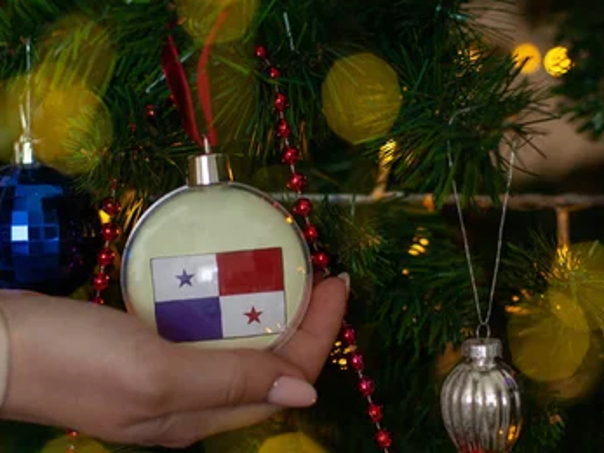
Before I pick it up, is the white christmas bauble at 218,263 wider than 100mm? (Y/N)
N
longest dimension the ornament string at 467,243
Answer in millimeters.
Approx. 102mm
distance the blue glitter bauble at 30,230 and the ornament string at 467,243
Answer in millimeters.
Approx. 217mm
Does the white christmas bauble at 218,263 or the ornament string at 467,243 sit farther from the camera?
The ornament string
